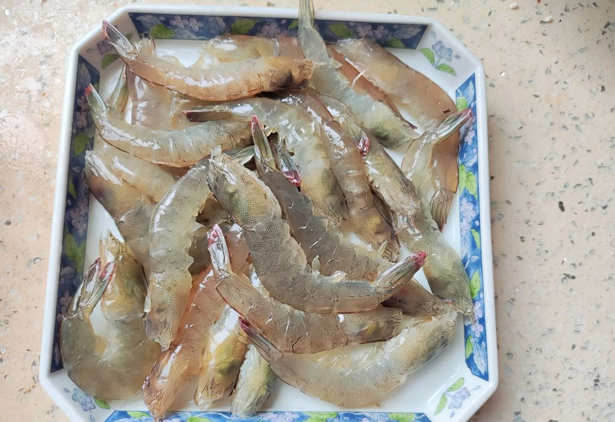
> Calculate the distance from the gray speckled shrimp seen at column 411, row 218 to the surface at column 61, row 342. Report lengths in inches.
Around 6.9 in
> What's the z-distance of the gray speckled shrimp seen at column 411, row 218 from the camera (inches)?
Around 12.8 in
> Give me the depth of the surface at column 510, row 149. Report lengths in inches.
Around 13.9 in
